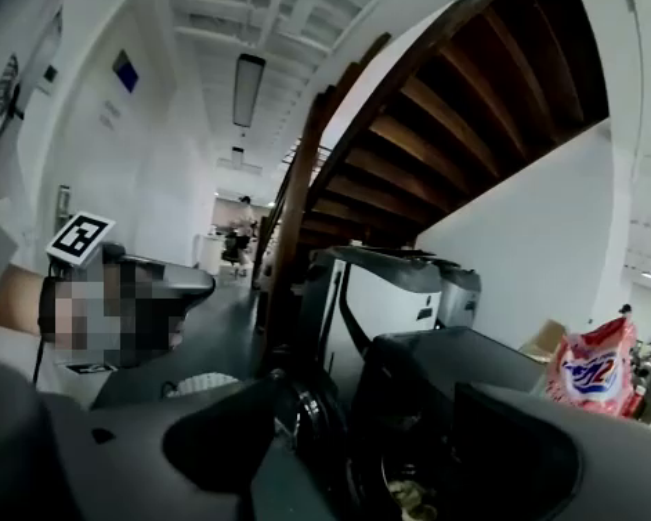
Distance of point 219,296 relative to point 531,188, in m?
3.71 m
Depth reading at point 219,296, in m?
2.90 m
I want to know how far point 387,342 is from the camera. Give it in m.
0.51 m
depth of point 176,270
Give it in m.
0.22 m
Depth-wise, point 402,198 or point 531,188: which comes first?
point 531,188
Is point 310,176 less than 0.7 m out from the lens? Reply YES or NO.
NO
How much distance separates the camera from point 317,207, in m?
1.69 m
